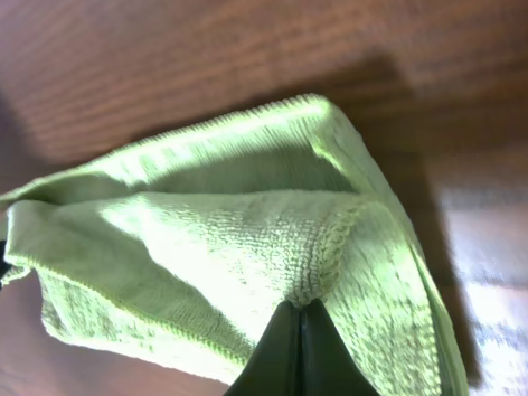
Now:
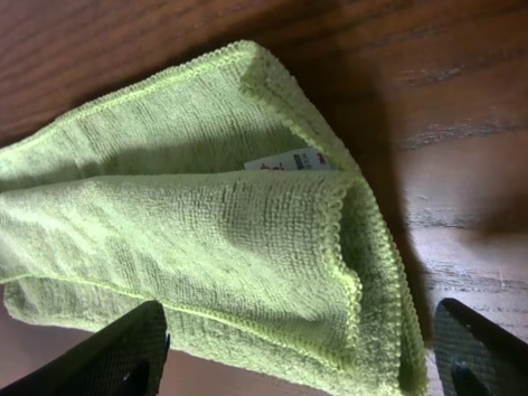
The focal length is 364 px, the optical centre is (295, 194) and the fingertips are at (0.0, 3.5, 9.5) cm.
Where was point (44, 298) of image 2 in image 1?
[75, 322]
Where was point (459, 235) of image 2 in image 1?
[515, 293]
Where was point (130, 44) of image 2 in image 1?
[195, 90]
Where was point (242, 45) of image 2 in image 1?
[313, 100]
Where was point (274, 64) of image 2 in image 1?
[344, 121]
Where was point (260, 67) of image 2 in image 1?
[330, 124]
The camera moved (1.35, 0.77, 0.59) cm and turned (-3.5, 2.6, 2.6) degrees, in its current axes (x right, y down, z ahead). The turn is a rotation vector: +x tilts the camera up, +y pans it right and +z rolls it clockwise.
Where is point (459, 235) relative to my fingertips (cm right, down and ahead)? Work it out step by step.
Match in image 1: (515, 293)
Lens distortion: small
Corrected for the turn = (515, 293) rotated by (3.5, -2.6, -2.6) degrees = (494, 258)
Parallax in x = 494 − 459 = 35 px
Pixels from centre = 494 − 295 = 199 px
Depth = (focal length × move right − pixels from centre × move ahead) ÷ parallax = (364 × 1.35 − 199 × 0.59) ÷ 35 = (491.4 − 117.41) ÷ 35 = 373.99 ÷ 35 = 10.7 cm
Right of the camera = (x − centre x) × depth ÷ focal length = (459 − 295) × 10.7 ÷ 364 = 4.8 cm
Down from the camera = (y − centre y) × depth ÷ focal length = (235 − 194) × 10.7 ÷ 364 = 1.2 cm
From the fingertips = (right, down, depth) − fingertips = (4.8, 1.2, 10.7) − (0.0, 3.5, 9.5) = (4.8, -2.3, 1.2) cm
Would closing now pinch that exact spot? no
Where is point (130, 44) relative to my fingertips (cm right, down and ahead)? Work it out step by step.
Match in image 1: (195, 90)
Lens distortion: small
Corrected for the turn = (195, 90) rotated by (3.5, -2.6, -2.6) degrees = (170, 69)
Parallax in x = 170 − 130 = 40 px
Pixels from centre = 170 − 295 = -125 px
Depth = (focal length × move right − pixels from centre × move ahead) ÷ parallax = (364 × 1.35 − (-125) × 0.59) ÷ 40 = (491.4 − (-73.75)) ÷ 40 = 565.15 ÷ 40 = 14.1 cm
Right of the camera = (x − centre x) × depth ÷ focal length = (130 − 295) × 14.1 ÷ 364 = -6.4 cm
Down from the camera = (y − centre y) × depth ÷ focal length = (44 − 194) × 14.1 ÷ 364 = -5.8 cm
From the fingertips = (right, down, depth) − fingertips = (-6.4, -5.8, 14.1) − (0.0, 3.5, 9.5) = (-6.4, -9.3, 4.6) cm
Would closing now pinch that exact spot? no
